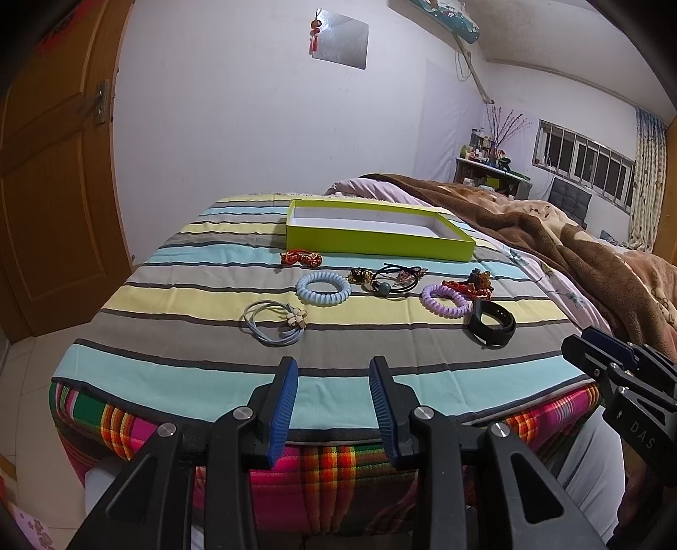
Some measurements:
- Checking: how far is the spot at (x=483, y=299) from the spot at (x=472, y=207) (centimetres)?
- ~69.5 centimetres
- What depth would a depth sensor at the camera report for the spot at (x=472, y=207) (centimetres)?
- That's 78.6 centimetres.
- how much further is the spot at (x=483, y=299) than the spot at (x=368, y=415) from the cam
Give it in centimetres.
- I'd say 10.6 centimetres.
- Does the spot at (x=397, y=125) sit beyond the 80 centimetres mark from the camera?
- Yes
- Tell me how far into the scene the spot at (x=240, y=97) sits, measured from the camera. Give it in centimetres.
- Estimated at 98.3 centimetres.
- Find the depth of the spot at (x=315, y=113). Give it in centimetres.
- Maybe 124.6 centimetres.
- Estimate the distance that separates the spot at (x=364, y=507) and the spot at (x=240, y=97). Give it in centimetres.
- I get 152.1 centimetres.
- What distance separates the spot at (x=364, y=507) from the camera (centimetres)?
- Maybe 11.7 centimetres.
